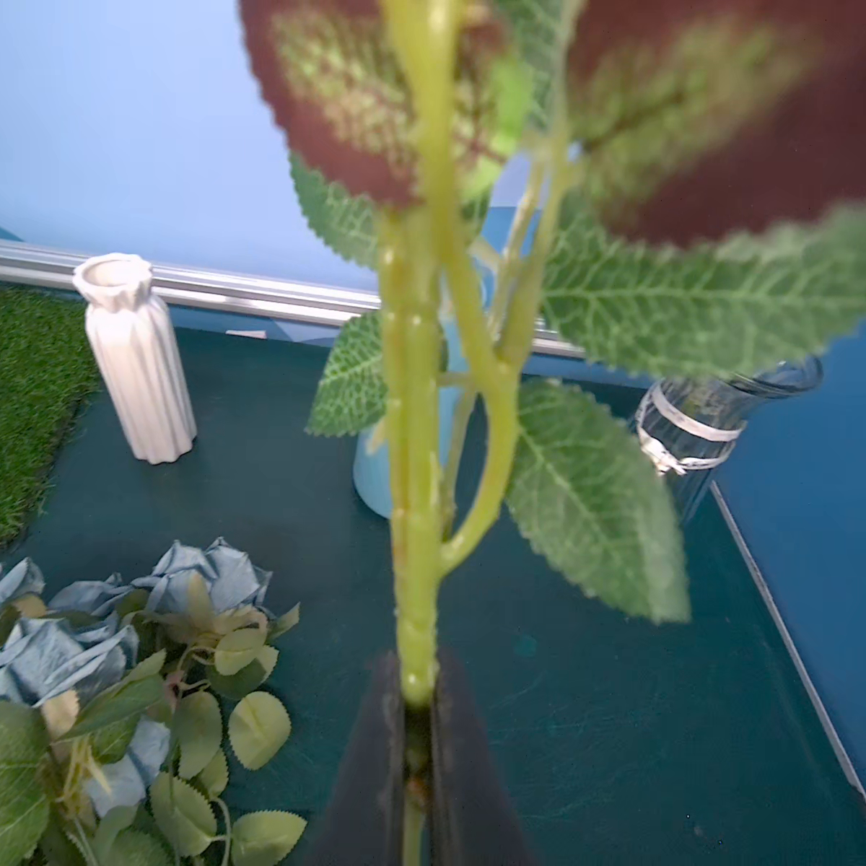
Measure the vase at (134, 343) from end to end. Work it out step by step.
Real span ≈ 17.4 cm
Opposite edges: (105, 256), (173, 460)
Span in pixels = √((173 - 105)² + (460 - 256)²) = 215 px
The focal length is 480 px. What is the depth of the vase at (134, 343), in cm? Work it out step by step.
Depth = focal length × real span / span in pixels = 480 × 17.4 / 215 = 38.8 cm
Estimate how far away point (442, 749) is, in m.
0.073
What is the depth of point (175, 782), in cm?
28.5
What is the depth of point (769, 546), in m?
0.485
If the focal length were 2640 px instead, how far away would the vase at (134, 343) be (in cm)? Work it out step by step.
Depth = focal length × real span / span in pixels = 2640 × 17.4 / 215 = 213.7 cm
